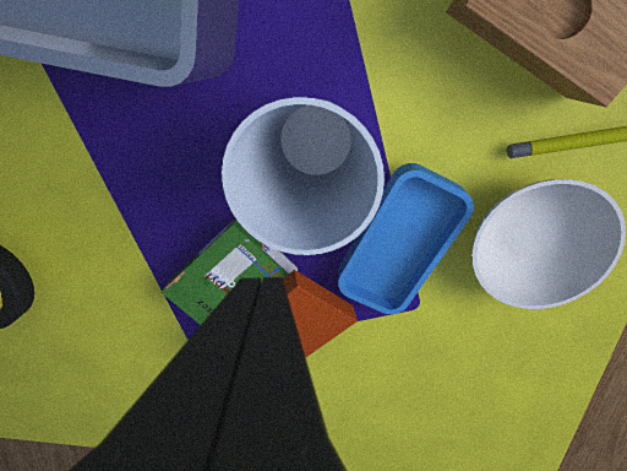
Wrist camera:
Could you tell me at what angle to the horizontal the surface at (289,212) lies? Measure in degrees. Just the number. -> 83
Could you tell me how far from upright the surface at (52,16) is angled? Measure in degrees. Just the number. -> 90
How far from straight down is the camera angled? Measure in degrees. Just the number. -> 25
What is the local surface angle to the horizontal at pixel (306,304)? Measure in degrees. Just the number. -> 21
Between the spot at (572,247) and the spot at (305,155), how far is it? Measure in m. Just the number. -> 0.218
